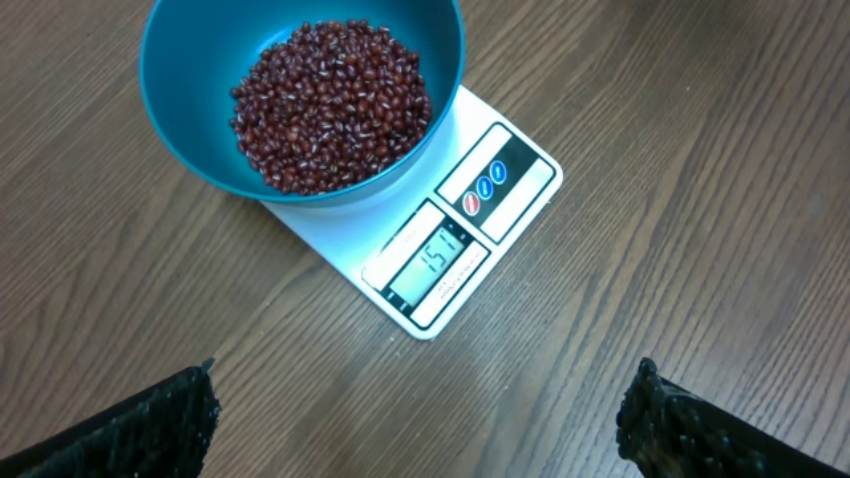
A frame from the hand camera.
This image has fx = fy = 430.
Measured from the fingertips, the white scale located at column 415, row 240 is 18.8 cm away.
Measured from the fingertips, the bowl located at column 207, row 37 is 25.8 cm away.
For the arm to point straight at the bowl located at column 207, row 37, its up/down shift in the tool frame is 6.8 cm up.
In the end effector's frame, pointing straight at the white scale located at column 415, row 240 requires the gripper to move down.
